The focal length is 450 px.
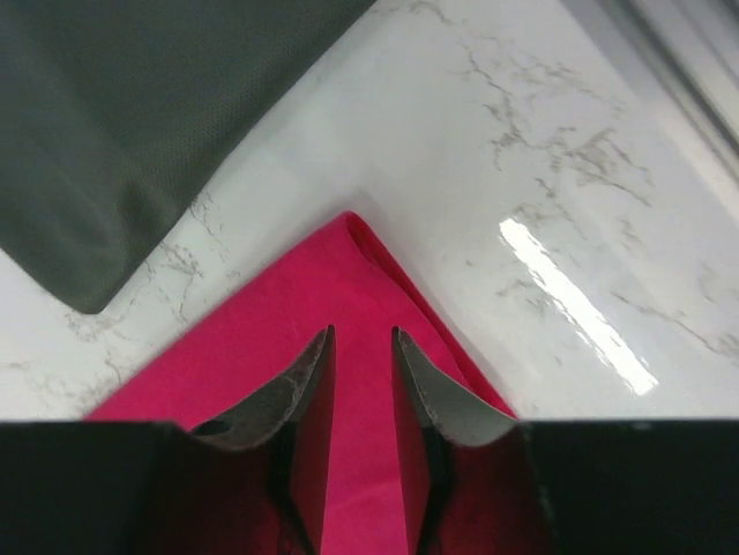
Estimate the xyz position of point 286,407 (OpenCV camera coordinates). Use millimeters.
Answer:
(-15, 24, 85)

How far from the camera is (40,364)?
23.3 centimetres

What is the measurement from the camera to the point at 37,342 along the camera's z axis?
230 millimetres

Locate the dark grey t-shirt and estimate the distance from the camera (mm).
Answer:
(139,115), 165 mm

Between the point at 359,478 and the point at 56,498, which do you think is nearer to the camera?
the point at 56,498

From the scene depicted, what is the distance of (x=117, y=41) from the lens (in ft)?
0.527

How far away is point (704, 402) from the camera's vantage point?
17.3cm

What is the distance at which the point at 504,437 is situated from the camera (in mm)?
37

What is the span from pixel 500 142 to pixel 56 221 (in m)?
0.183

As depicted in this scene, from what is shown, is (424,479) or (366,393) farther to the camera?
(366,393)

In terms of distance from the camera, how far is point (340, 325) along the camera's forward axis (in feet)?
0.625

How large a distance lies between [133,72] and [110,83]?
0.011 meters

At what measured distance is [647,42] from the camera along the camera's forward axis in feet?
0.511

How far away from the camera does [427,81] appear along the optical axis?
0.163m

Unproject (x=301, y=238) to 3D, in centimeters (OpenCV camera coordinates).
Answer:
(-2.7, -1.6, 18.7)

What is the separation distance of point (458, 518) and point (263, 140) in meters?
0.160

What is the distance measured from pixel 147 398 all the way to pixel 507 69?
0.708 ft
